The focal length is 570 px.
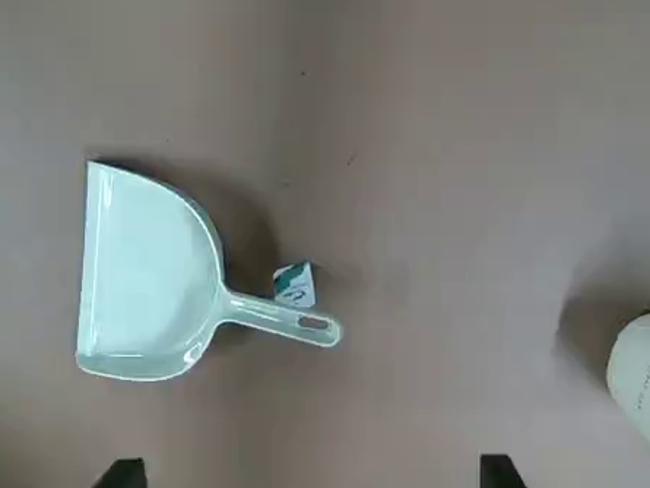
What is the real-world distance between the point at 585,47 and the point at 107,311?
583 mm

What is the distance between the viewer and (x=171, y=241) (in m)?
0.62

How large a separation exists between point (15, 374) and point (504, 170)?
1.972 ft

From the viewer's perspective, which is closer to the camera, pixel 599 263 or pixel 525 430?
pixel 599 263

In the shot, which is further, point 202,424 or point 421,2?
point 202,424

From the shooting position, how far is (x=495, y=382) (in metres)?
0.65

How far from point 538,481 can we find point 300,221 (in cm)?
43.3

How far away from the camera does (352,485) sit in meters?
0.68

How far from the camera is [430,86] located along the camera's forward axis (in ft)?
1.90

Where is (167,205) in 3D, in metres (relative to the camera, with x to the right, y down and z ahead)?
(-0.167, -0.041, 0.612)

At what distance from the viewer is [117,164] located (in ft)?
2.00

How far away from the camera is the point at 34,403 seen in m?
0.67

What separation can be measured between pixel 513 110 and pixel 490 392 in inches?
12.62

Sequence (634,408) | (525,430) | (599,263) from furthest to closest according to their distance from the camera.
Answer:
(525,430) > (599,263) > (634,408)

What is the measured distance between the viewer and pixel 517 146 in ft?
1.94

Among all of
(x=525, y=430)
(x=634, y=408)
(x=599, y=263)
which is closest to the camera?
(x=634, y=408)

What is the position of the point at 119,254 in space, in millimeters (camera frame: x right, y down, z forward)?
(-224, 12, 627)

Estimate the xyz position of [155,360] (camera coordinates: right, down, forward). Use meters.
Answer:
(-0.190, 0.131, 0.641)

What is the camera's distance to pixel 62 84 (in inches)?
23.32

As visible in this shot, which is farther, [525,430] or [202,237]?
[525,430]

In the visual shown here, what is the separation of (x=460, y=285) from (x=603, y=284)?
0.16 meters

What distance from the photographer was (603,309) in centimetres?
62.5

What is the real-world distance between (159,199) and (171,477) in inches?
13.44
